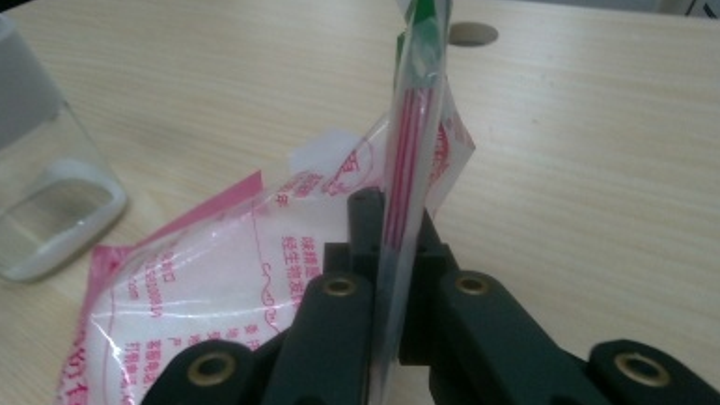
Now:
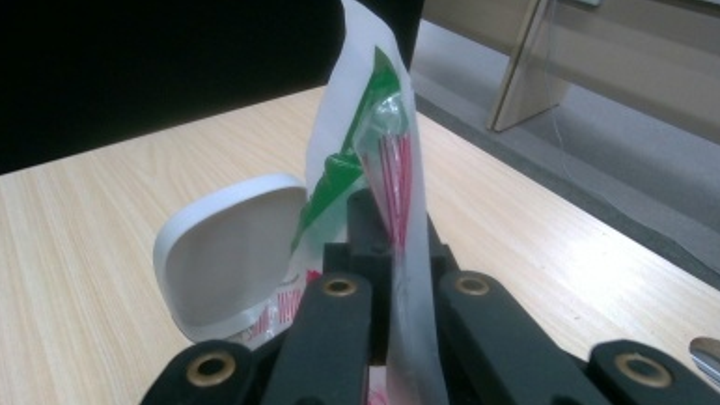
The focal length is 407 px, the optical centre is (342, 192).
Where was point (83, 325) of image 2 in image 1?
out of view
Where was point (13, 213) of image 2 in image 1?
out of view
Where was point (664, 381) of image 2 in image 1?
on the gripper
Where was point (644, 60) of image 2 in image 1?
out of view
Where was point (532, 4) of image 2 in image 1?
out of view
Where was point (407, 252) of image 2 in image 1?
moved
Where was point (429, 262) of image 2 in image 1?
on the gripper
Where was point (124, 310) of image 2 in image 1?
out of view
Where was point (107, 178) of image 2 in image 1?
out of view
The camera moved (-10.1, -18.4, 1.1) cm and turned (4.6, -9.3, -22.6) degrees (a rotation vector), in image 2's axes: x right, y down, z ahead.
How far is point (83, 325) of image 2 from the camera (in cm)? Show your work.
In image 1: out of view, so can't triangulate
Depth ~ 30.0 cm
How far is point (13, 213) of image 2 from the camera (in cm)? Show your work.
In image 1: out of view, so can't triangulate
Depth ~ 37.8 cm
